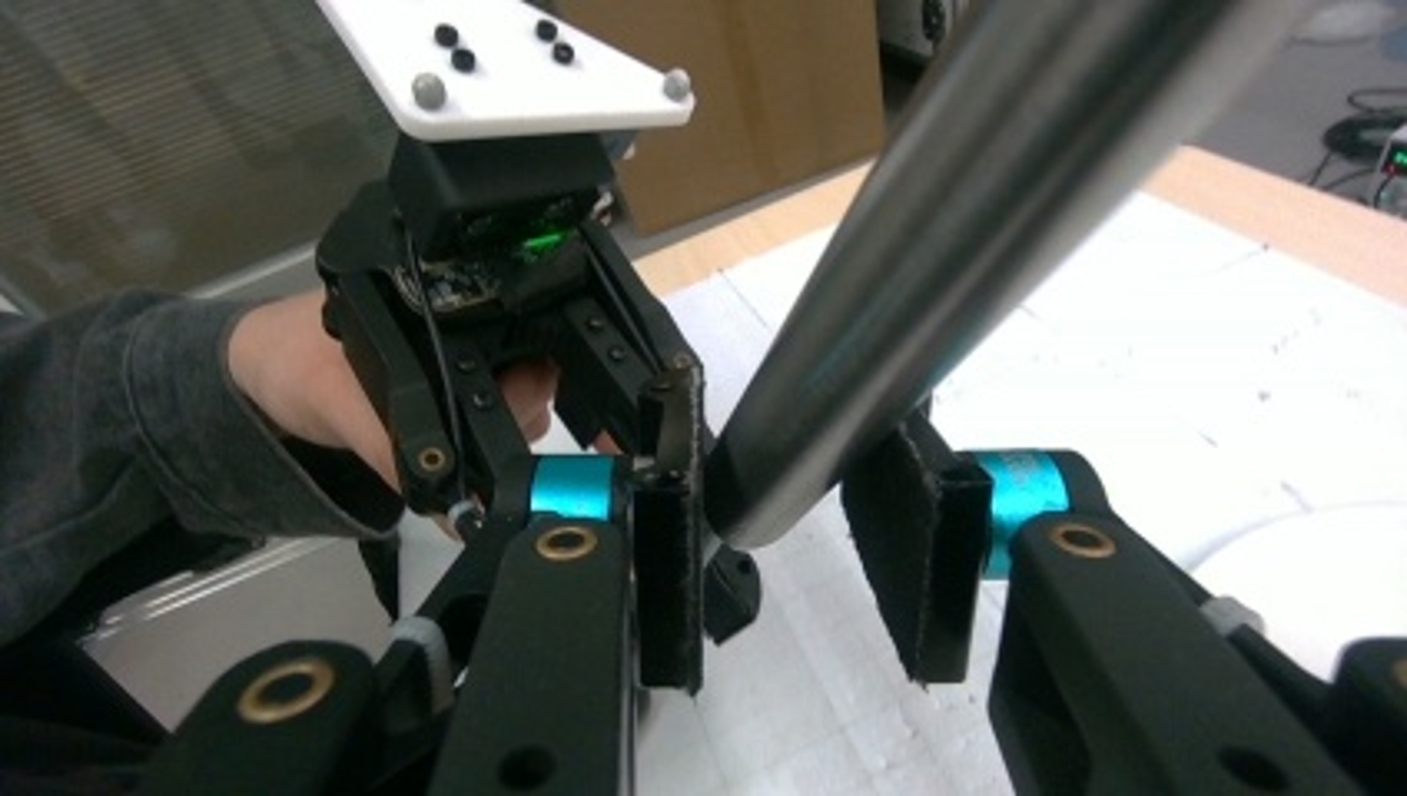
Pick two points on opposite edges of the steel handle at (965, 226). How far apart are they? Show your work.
Physical size ≈ 1.7 cm
Opposite edges: (890, 148), (1029, 291)
Apparent size = √((1029 - 890)² + (291 - 148)²) = 199 px
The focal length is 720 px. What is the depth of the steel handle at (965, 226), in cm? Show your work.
Distance from the camera = focal length · physical size / apparent size = 720 · 1.7 / 199 = 6.2 cm
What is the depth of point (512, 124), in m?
0.143
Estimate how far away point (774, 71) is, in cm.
178.2
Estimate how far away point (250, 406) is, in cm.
25.8
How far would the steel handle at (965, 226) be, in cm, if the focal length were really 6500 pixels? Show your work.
Distance from the camera = focal length · physical size / apparent size = 6500 · 1.7 / 199 = 55.5 cm
